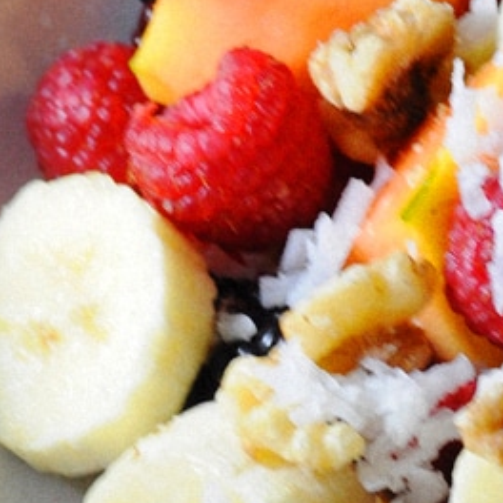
Seen from the camera, the spot at (20, 303) lies at a depth of 305 mm.
Measured in 3D, the distance from the spot at (239, 25) to the chopped walnut located at (385, 75) is 22 mm.
The camera sees the chopped walnut located at (385, 75) at a depth of 294 mm.
The distance between the lens and the spot at (414, 221) is 287 mm.
Seen from the camera, the spot at (239, 25) lies at a depth of 308 mm.
In camera coordinates, the spot at (385, 109) has a depth of 296 mm.
